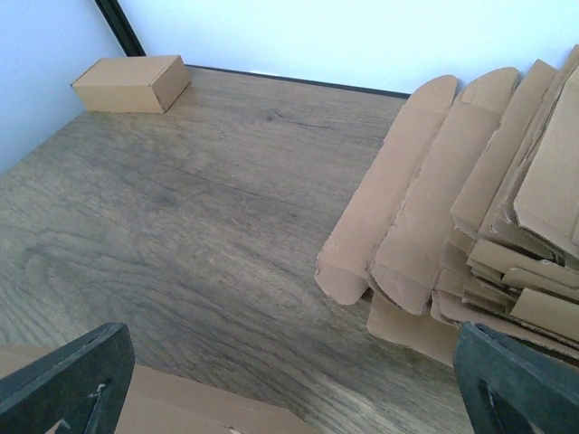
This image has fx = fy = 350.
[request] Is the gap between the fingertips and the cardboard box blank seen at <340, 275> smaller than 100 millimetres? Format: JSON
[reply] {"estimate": false}
